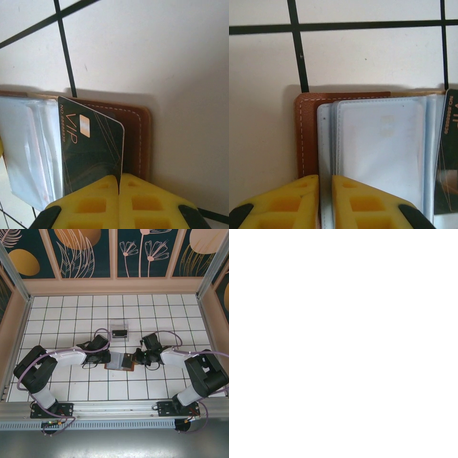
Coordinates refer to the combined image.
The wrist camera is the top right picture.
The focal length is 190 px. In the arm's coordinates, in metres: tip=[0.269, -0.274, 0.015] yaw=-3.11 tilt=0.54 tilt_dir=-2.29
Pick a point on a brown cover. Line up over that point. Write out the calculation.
Brown cover: pixel (307, 133)
Spot straight below the gripper: (324, 183)
Error right in the image ~ -0.007 m
Error up in the image ~ 0.024 m
Image right, in the arm's axes = (cos(yaw), sin(yaw)) = (cos(-3.11), sin(-3.11)) = (-1.000, -0.032)
Image up, in the arm's axes = (-sin(yaw), cos(yaw)) = (0.032, -1.000)
Move = error right * image right + error up * image up = -0.007 * (-1.000, -0.032) + 0.024 * (0.032, -1.000) = (0.008, -0.024) m
Target = tip + move = (0.269, -0.274) + (0.008, -0.024) = (0.277, -0.298) m
Distance to move = sqrt(0.008**2 + (-0.024)**2) = 0.025 m
Lined up before moving (within 0.02 m)? 0.025 >= 0.02, so no
